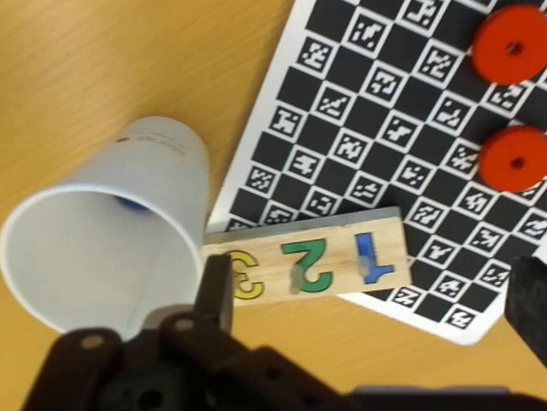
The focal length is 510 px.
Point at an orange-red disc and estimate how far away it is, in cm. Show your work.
Location: (514, 38)
Endpoints: (513, 5), (513, 83)
Apparent span = 83 - 5 = 78 px
Actual span: about 3.6 cm
Distance from the camera = focal length * actual span / apparent span = 510 * 3.6 / 78 = 23.5 cm
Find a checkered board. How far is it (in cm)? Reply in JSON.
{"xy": [376, 114], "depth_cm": 28.0}
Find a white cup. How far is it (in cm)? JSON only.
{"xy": [99, 254], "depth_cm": 27.9}
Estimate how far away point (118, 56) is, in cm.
28.2
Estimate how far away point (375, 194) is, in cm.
30.4
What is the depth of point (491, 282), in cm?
32.5
